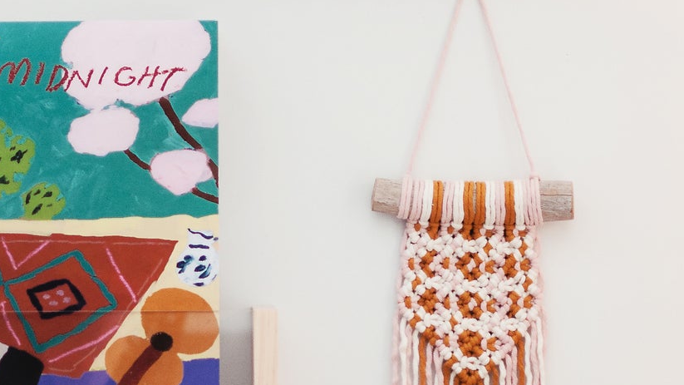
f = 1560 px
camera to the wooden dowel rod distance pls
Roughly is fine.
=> 126 centimeters
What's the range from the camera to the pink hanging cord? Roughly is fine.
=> 128 centimeters
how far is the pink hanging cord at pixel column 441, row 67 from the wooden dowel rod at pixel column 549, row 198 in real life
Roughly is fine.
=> 14 centimeters
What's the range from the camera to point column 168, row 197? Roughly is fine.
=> 124 centimeters
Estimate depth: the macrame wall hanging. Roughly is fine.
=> 126 centimeters
